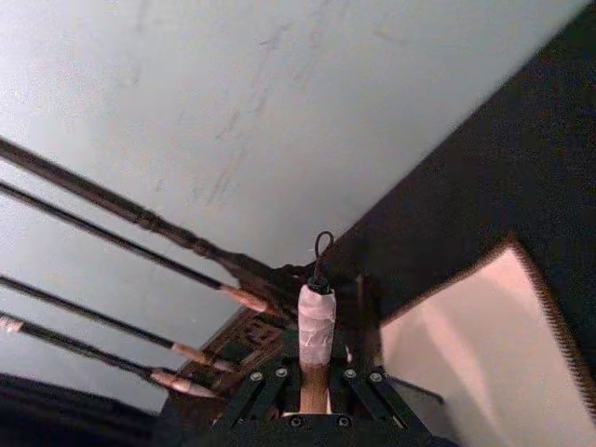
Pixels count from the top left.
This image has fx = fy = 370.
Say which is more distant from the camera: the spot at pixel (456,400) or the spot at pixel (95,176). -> spot at pixel (95,176)
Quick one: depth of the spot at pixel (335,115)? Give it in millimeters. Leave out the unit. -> 351
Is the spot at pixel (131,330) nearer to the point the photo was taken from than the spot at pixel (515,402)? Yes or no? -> No.
